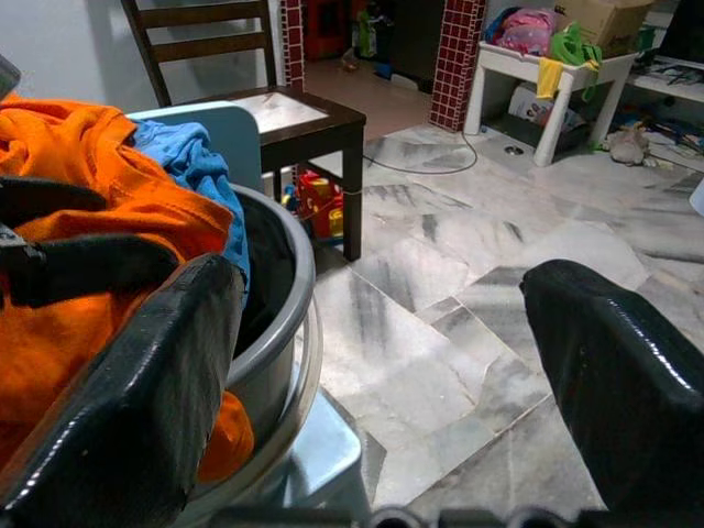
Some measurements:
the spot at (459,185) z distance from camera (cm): 166.9
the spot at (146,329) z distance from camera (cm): 6.6
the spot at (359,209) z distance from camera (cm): 122.2
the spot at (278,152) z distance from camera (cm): 99.5
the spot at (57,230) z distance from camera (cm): 22.7
